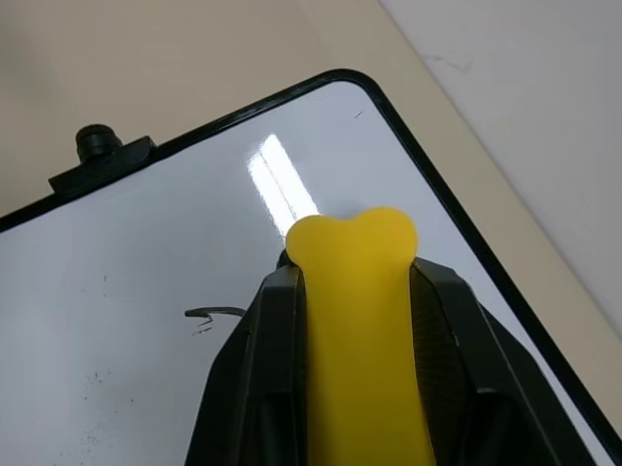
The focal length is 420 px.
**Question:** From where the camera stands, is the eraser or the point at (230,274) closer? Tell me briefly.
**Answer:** The eraser is nearer.

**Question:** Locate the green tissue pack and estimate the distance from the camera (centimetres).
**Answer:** This image doesn't seem to have a green tissue pack in it.

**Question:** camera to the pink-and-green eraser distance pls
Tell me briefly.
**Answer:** I can't answer that: there isn't a pink-and-green eraser in the photo.

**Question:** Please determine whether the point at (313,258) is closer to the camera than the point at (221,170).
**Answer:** Yes.

